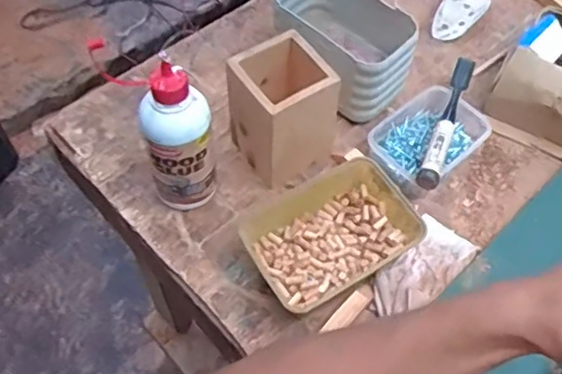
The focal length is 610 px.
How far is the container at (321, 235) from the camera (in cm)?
66.0
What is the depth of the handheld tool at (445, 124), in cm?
73.3
